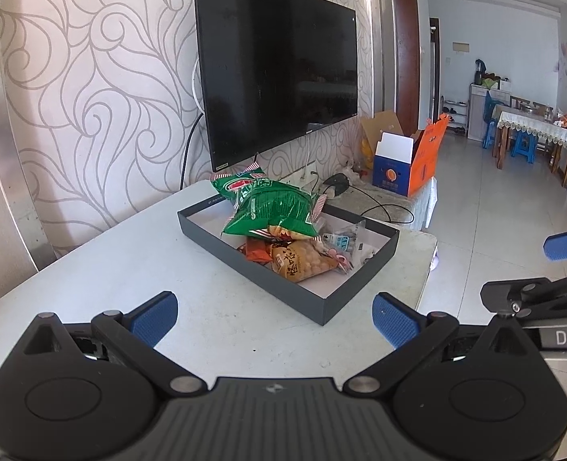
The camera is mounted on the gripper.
How far is the orange packet @ (x=256, y=249) from me, looking through this camera? Give it in m. 0.363
Of the dark box @ (x=277, y=278) and the TV @ (x=277, y=69), which sits deeper in the scene? TV
Point (x=387, y=28) closer than point (x=77, y=60)? Write 1 for yes and 0 for no. 0
Give me the depth of point (x=309, y=318). Give it in m. 0.325
Estimate the real-world distance between the TV @ (x=277, y=69) and the dark box @ (x=277, y=278). Give it in m. 0.741
Checking: how far is the white table @ (x=87, y=278) from my camera right now? Give it in m. 0.393
Point (x=158, y=63) — depth? Give it in m. 0.609
Point (x=518, y=100) is how far from the camera? Give it in m. 3.552
